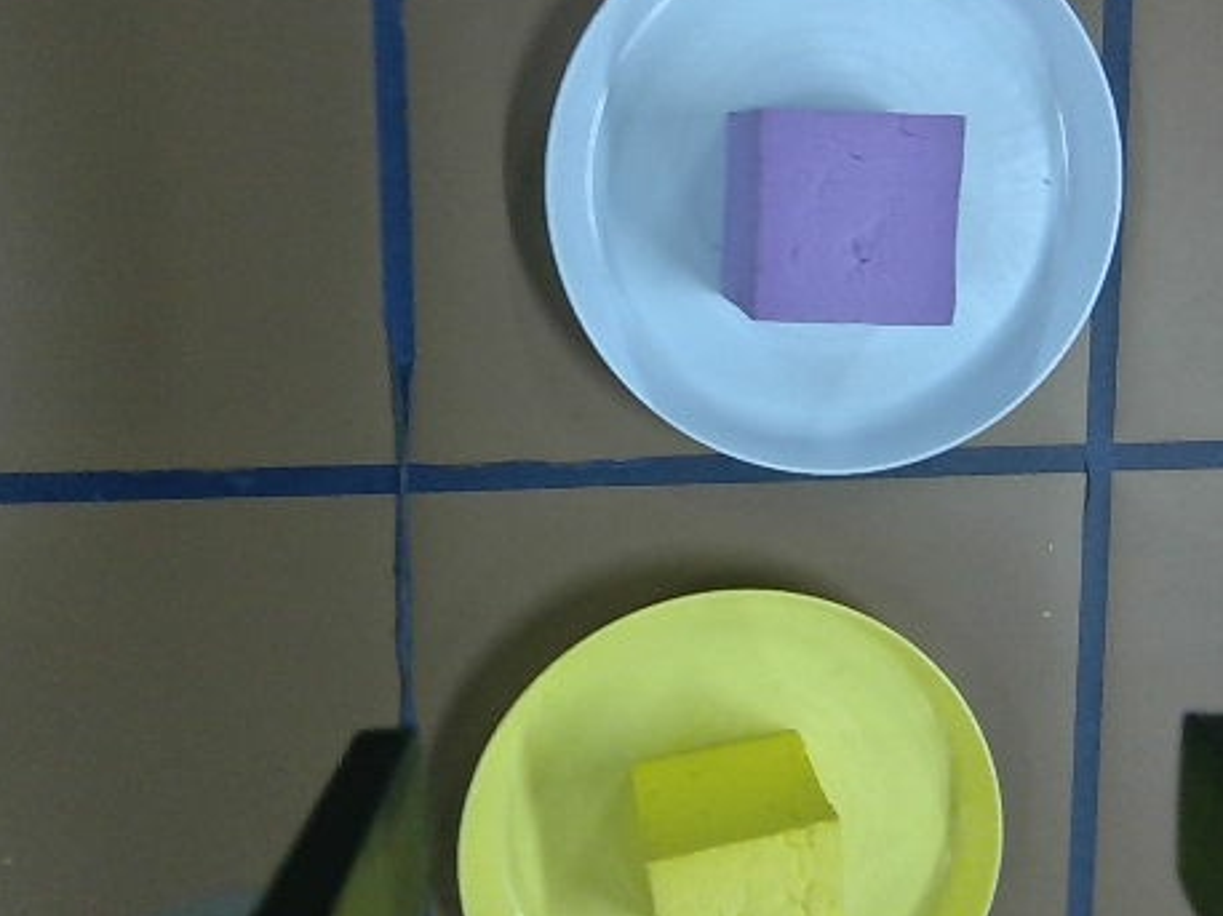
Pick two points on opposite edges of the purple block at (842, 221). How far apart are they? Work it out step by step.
Physical span ≈ 6.1 cm
Endpoints: (839, 323), (846, 112)
Apparent span = sqrt((846 - 839)^2 + (323 - 112)^2) = 211 px
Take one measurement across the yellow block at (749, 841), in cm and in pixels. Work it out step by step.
Physical span ≈ 6.1 cm
Endpoints: (646, 848), (838, 835)
Apparent span = sqrt((838 - 646)^2 + (848 - 835)^2) = 192 px
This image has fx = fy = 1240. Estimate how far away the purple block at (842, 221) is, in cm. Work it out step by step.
Depth = focal length * physical span / apparent span = 1240 * 6.1 / 211 = 35.8 cm
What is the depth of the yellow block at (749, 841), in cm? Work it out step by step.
Depth = focal length * physical span / apparent span = 1240 * 6.1 / 192 = 39.4 cm
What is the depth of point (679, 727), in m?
0.433
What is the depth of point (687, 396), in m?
0.414
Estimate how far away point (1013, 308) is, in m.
0.430
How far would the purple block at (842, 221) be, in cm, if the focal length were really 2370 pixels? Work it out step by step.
Depth = focal length * physical span / apparent span = 2370 * 6.1 / 211 = 68.5 cm
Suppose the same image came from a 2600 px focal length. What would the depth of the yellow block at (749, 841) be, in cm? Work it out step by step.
Depth = focal length * physical span / apparent span = 2600 * 6.1 / 192 = 82.6 cm
